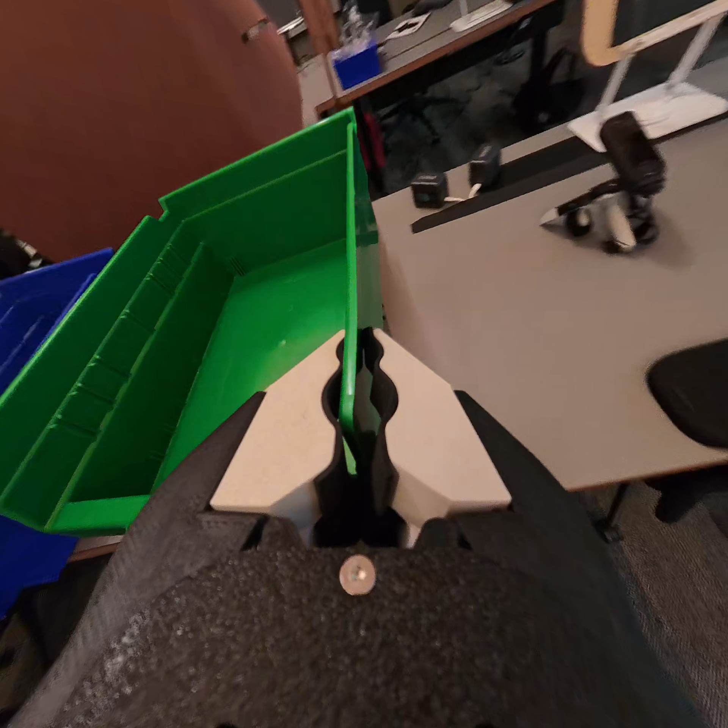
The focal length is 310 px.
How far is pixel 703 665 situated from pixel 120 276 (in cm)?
141.2

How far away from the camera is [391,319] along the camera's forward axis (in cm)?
59.1

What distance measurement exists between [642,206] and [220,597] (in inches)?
27.09

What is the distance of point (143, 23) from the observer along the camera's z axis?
290 millimetres

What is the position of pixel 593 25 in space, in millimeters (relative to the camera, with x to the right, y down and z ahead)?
(380, -561, 506)

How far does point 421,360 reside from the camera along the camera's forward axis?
528mm

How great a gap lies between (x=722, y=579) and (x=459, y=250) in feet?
3.692

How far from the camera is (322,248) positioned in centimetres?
33.3

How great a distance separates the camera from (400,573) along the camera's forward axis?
5.0 cm

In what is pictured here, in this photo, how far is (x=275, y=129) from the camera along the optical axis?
0.407 m

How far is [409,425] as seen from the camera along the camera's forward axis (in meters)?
0.083

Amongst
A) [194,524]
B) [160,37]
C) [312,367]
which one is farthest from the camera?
[160,37]

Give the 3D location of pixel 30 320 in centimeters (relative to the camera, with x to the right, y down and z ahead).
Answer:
(-42.3, -5.5, 38.7)

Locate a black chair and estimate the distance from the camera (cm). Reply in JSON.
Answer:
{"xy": [697, 397], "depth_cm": 36.4}

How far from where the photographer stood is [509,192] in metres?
0.666

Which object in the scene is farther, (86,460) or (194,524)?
(86,460)

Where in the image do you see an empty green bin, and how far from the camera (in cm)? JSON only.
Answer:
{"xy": [275, 315], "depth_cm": 29.5}

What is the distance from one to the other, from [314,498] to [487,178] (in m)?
0.811

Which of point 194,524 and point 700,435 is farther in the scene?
point 700,435

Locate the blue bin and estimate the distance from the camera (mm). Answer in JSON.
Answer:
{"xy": [31, 299], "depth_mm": 371}
